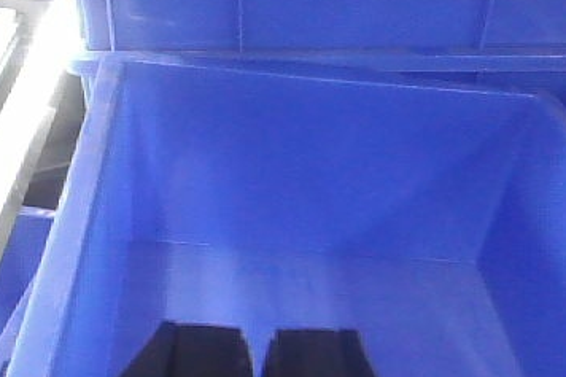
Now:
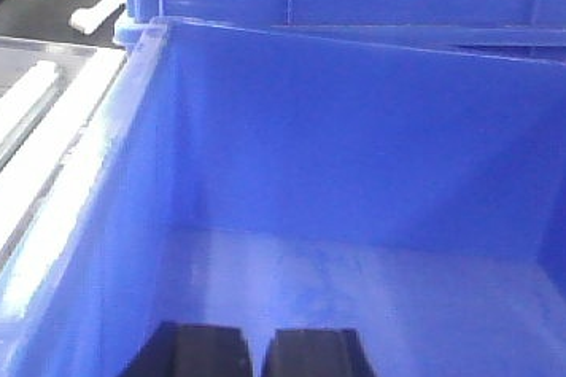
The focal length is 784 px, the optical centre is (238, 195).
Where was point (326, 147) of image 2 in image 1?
[279, 168]
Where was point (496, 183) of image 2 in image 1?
[441, 198]
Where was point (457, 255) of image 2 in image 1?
[403, 259]
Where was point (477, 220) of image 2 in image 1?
[422, 229]
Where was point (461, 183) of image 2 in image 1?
[408, 198]
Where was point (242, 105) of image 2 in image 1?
[196, 133]
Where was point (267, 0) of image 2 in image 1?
[219, 29]
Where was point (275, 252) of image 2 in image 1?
[232, 265]
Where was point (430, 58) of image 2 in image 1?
[378, 89]
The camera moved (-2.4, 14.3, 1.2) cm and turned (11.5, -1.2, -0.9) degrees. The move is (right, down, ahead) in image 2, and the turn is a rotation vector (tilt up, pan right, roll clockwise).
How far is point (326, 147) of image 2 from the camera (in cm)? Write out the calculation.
Match in image 1: (279, 168)
Lens distortion: small
With the camera's turn undone = (279, 168) rotated by (-11.5, 1.2, 0.9) degrees = (295, 327)
Parallax in y = 327 − 147 = 180 px
Pixels from centre = 327 − 195 = 132 px
Depth = (focal length × move down − pixels from centre × move ahead) / parallax = (784 × 14.3 − 132 × 1.2) / 180 = (11211.2 − 158.4) / 180 = 11052.8 / 180 = 61.4 cm
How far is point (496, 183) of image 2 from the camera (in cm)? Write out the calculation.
Match in image 1: (441, 198)
Lens distortion: small
With the camera's turn undone = (441, 198) rotated by (-11.5, 1.2, 0.9) degrees = (462, 362)
Parallax in y = 362 − 183 = 179 px
Pixels from centre = 362 − 195 = 167 px
Depth = (focal length × move down − pixels from centre × move ahead) / parallax = (784 × 14.3 − 167 × 1.2) / 179 = (11211.2 − 200.4) / 179 = 11010.8 / 179 = 61.5 cm
